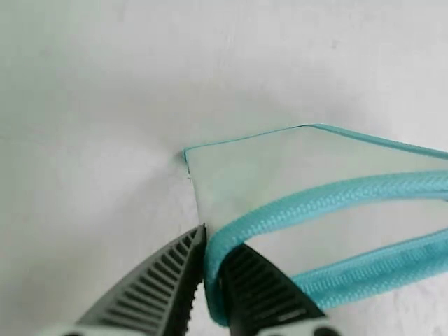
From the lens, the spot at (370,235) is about 0.259 m away.
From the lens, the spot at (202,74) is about 0.300 m away.
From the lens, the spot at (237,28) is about 0.305 m away.
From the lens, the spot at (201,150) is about 0.282 m away.
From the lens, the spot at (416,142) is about 0.304 m away.
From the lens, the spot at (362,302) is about 0.295 m away.
